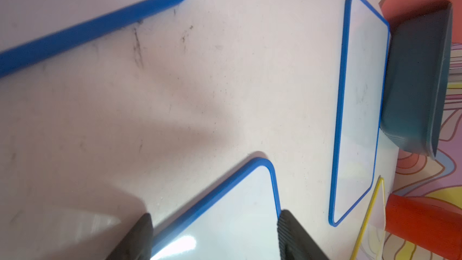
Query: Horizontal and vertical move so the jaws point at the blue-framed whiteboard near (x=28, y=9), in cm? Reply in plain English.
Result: To aim the arm at the blue-framed whiteboard near (x=28, y=9), jog it 6.2 cm left and 9.2 cm up.
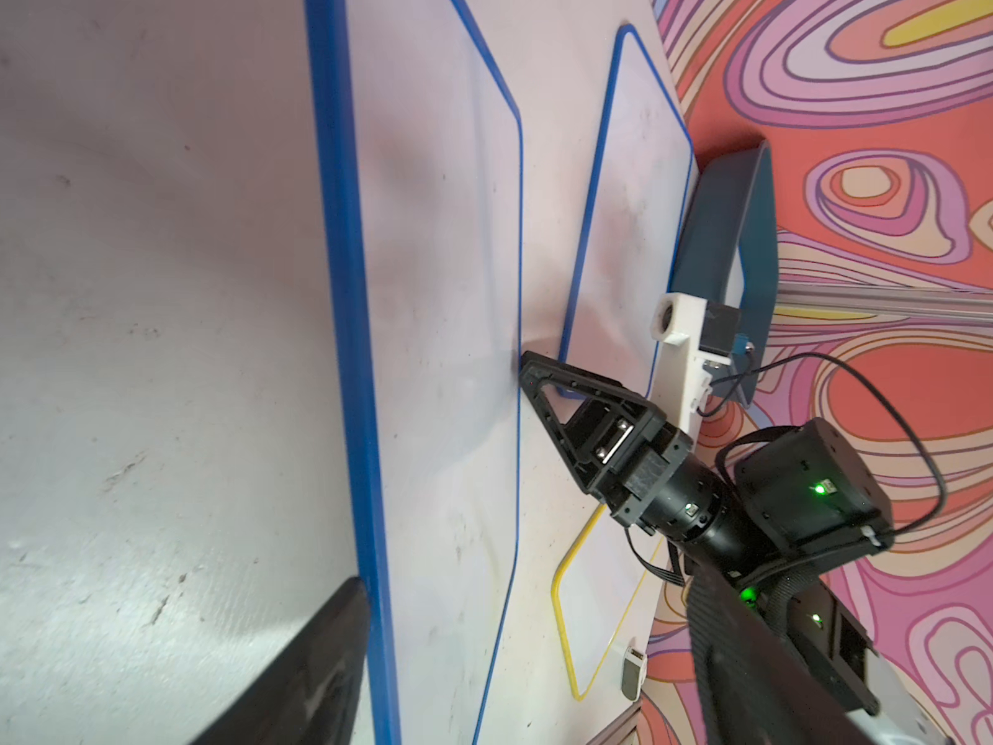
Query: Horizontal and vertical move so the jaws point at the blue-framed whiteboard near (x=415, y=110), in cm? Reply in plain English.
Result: To aim the arm at the blue-framed whiteboard near (x=415, y=110), jog it 4.9 cm left and 10.1 cm up.
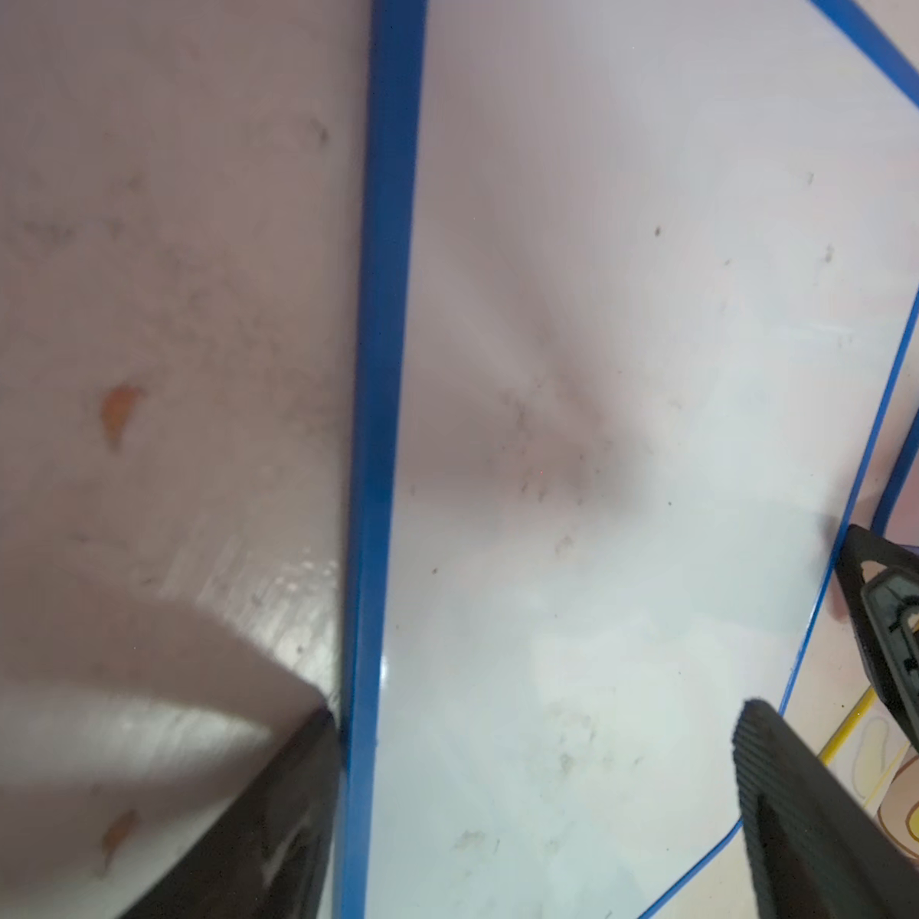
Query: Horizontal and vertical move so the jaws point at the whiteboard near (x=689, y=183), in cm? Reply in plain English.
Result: To aim the arm at the whiteboard near (x=689, y=183), jog it 3.4 cm right and 8.7 cm up.
